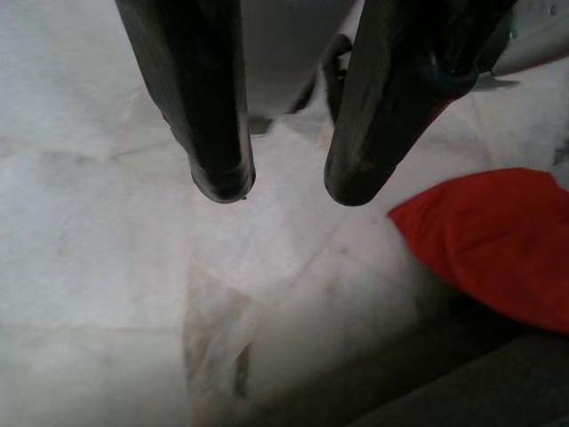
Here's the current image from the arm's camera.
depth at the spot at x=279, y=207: 647 millimeters
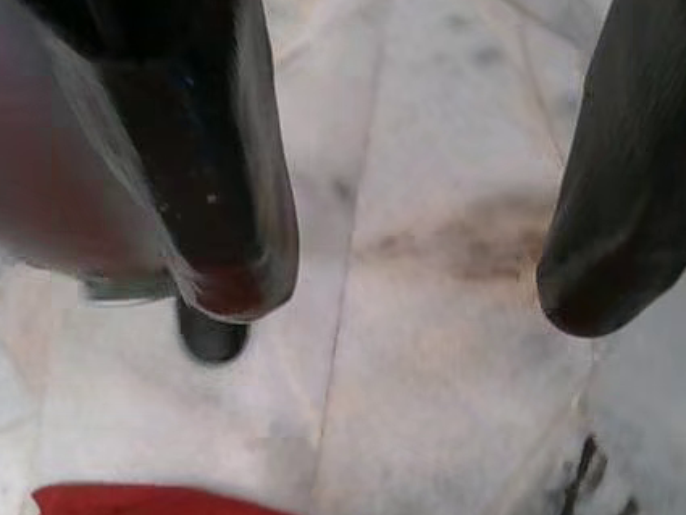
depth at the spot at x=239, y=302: 91 millimeters
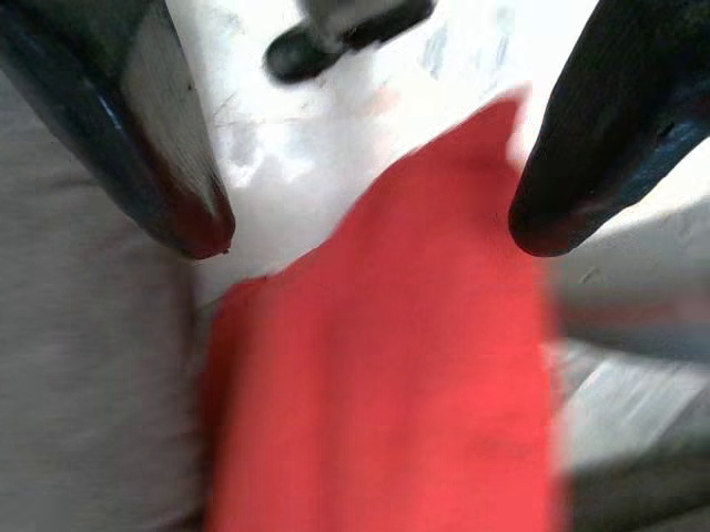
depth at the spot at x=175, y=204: 74 millimeters
